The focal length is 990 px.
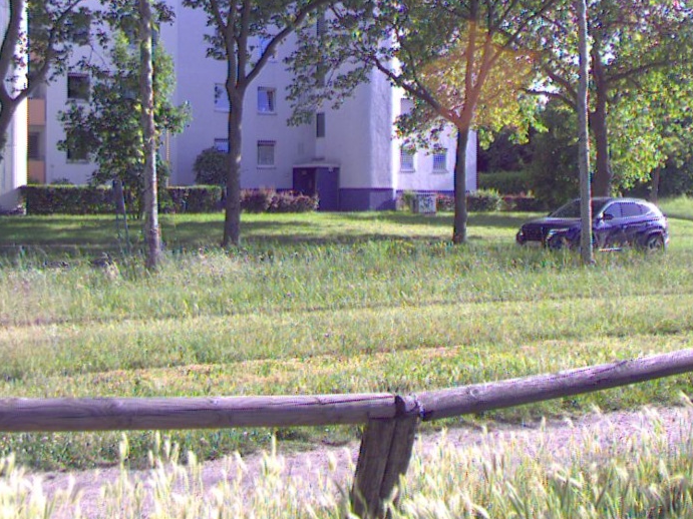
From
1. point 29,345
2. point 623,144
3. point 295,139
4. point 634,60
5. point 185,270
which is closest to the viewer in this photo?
point 29,345

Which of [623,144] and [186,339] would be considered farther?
[623,144]

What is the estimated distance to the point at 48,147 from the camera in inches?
1779

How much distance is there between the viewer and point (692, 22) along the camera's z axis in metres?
28.7

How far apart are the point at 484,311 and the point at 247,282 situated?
3630 mm

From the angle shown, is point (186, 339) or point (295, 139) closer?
point (186, 339)

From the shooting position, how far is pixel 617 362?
7.79m

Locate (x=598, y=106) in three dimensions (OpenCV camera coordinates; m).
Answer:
(9.16, -5.39, 36.33)

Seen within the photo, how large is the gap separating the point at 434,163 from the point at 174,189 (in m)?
21.4

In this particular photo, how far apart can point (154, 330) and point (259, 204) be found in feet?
110

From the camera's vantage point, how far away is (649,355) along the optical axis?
7775 millimetres

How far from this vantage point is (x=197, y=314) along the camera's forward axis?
1079cm

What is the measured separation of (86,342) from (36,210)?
2857 cm

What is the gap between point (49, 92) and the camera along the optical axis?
148ft

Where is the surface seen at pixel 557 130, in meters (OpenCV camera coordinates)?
(10.39, -6.18, 49.29)

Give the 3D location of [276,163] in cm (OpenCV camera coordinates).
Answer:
(-385, -501, 5311)

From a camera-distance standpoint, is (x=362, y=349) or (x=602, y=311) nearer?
(x=362, y=349)

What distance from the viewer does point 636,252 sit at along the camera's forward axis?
66.1 ft

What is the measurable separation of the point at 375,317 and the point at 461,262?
5.21 metres

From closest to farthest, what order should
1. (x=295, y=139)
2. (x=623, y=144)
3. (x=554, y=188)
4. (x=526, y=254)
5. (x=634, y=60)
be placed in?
(x=526, y=254), (x=634, y=60), (x=623, y=144), (x=554, y=188), (x=295, y=139)

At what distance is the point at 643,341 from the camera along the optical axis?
9107 mm

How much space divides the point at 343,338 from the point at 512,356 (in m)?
1.61

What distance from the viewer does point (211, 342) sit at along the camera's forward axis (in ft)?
28.1
